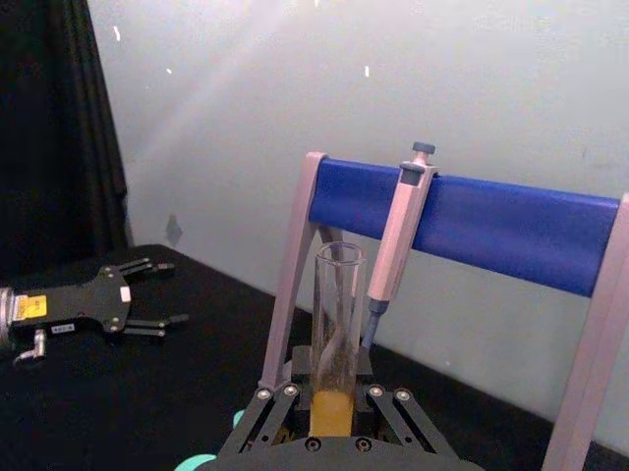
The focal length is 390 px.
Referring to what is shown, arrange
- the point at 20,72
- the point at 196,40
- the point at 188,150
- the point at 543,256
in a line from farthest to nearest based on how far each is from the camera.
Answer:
the point at 20,72, the point at 188,150, the point at 196,40, the point at 543,256

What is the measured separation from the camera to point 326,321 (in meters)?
0.127

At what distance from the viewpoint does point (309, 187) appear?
0.409 meters

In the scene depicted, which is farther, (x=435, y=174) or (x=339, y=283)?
(x=435, y=174)

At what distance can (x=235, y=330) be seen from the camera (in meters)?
0.570

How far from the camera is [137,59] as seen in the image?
781 millimetres

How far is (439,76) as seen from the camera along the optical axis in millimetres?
409

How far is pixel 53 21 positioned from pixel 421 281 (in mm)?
943

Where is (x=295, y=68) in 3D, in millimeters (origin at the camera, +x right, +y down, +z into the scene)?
(-23, -231, 531)

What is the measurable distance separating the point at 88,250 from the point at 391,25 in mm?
901

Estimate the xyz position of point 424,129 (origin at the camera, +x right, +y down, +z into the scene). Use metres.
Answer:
(0.126, -0.120, 0.434)

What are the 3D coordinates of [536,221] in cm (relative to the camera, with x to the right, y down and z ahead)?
(16.2, -1.1, 27.8)

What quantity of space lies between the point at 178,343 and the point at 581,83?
1.784 ft

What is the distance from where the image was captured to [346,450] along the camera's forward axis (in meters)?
0.098

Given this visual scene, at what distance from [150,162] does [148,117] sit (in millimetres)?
97

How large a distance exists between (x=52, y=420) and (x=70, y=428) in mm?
26

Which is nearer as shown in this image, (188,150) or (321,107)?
(321,107)

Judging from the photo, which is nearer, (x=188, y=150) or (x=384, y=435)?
(x=384, y=435)

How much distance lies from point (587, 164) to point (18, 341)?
1.744 ft

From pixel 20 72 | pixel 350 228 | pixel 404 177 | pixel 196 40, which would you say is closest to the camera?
pixel 404 177

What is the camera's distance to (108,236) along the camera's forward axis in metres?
0.968

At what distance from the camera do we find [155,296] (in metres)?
0.662

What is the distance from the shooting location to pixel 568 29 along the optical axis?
32.9 centimetres
